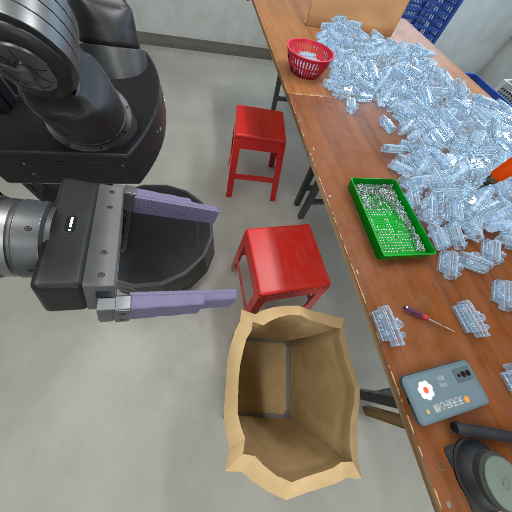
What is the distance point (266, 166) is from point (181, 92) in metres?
1.18

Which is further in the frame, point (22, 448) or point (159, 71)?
point (159, 71)

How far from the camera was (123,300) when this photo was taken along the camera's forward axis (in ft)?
0.55

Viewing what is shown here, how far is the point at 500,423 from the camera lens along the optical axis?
0.40 m

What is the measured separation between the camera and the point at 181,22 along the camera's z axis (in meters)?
2.21

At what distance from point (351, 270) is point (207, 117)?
198.8 cm

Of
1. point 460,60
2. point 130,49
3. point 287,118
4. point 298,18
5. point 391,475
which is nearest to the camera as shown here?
point 130,49

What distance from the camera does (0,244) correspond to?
0.473 feet

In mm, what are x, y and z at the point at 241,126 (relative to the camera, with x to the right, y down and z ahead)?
(-80, -717, 1170)

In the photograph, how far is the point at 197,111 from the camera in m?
1.91

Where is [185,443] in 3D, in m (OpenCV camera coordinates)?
(-0.293, 0.779, 0.879)

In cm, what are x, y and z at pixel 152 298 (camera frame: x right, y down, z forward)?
(-8.8, 3.6, 18.0)

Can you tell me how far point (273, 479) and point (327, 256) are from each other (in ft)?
3.78

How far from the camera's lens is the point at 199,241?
1.03 meters

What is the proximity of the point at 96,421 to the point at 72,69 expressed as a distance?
117.2 centimetres

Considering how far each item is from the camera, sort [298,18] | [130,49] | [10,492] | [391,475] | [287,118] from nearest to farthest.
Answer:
[130,49]
[10,492]
[391,475]
[298,18]
[287,118]

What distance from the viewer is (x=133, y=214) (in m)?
1.05

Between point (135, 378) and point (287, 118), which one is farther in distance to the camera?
point (287, 118)

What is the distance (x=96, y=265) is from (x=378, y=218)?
24.98 inches

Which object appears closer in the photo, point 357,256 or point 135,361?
point 357,256

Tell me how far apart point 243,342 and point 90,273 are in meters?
0.46

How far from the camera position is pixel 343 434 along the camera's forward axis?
53.5 cm

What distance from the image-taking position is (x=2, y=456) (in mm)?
787
